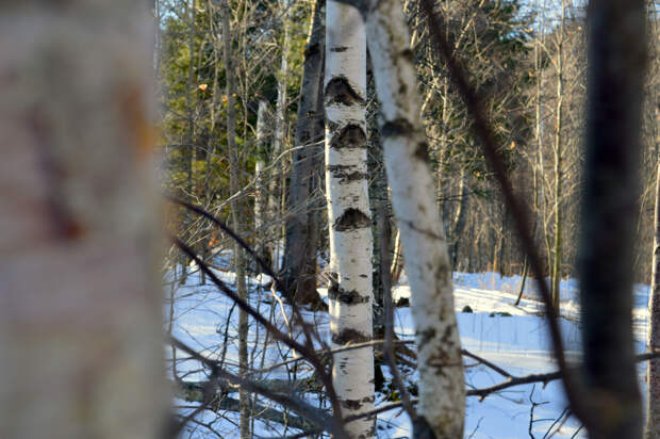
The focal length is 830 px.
Prompt: Give me the depth of the branch in foreground seen at (274,330).
Response: roughly 254 cm

